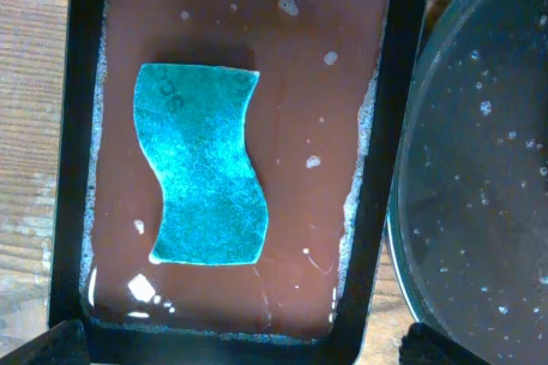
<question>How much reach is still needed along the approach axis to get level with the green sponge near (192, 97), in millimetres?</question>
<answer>~154 millimetres</answer>
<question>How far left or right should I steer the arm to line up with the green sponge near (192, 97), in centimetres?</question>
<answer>3.0 centimetres to the left</answer>
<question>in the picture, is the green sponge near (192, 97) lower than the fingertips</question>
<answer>no</answer>
